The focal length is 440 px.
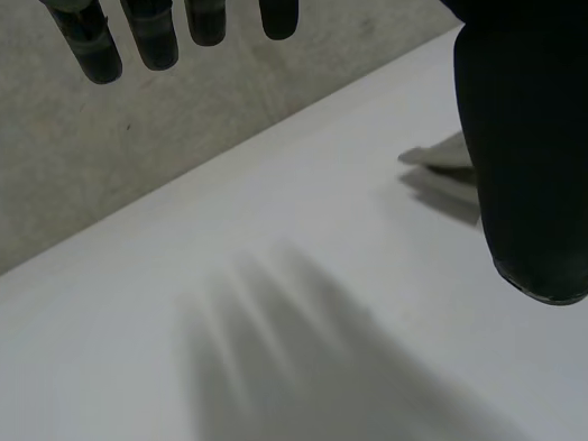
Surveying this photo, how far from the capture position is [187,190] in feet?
1.940

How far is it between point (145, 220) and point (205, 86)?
23.9 cm

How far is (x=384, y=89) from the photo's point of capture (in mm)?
625

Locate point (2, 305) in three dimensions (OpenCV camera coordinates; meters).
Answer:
(-0.335, 0.098, 0.508)

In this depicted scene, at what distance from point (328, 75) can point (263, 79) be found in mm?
114

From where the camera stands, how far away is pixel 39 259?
613 millimetres

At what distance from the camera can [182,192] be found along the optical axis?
597 mm

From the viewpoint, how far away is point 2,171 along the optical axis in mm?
600

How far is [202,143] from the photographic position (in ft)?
2.254

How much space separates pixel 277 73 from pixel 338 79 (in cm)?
10.9

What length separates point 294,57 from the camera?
70.3cm

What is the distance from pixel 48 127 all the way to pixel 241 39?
306 millimetres

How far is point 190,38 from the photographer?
0.637 metres

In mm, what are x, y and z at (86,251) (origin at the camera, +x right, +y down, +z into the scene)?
(-257, 39, 549)

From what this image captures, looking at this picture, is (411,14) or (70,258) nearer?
(70,258)
